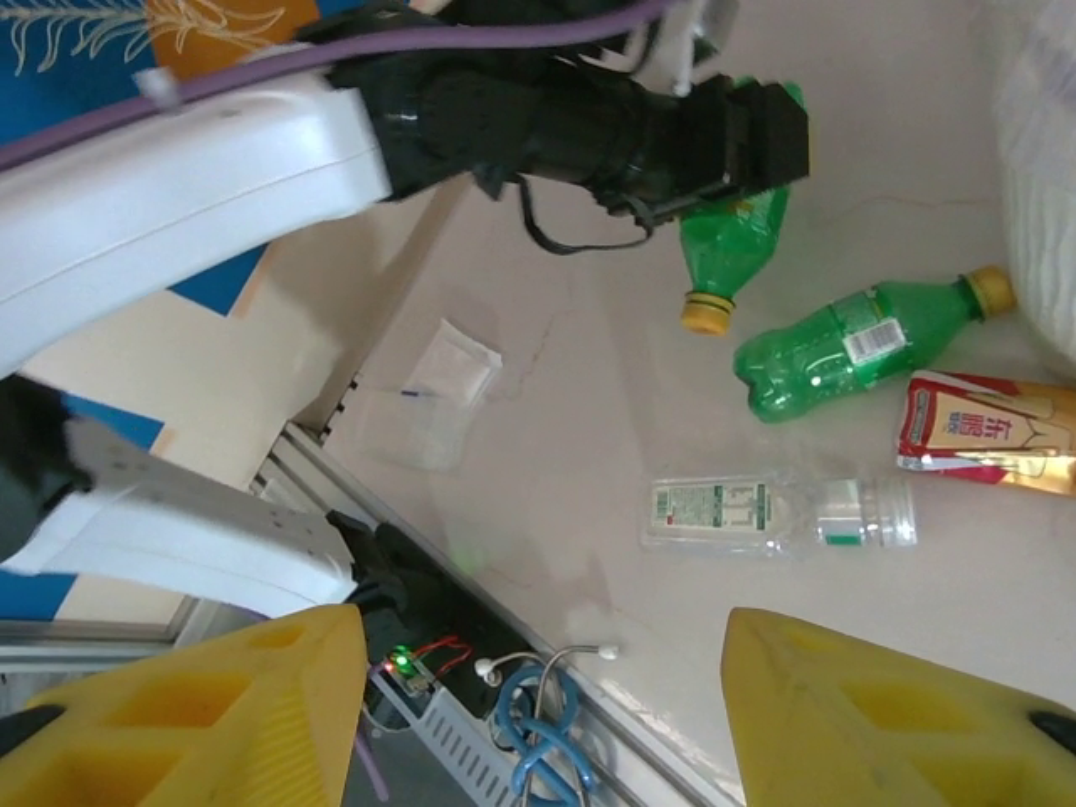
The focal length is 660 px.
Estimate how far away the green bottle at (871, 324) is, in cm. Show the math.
Real span ≈ 5.4 cm
Edge pixels: (858, 292), (891, 375)
Span in the image = sqrt((891 - 858)^2 + (375 - 292)^2) = 89 px
Depth = focal length * real span / span in the image = 660 * 5.4 / 89 = 40.0 cm
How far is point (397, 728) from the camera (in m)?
0.553
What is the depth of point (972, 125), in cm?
45.6
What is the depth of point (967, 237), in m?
0.433
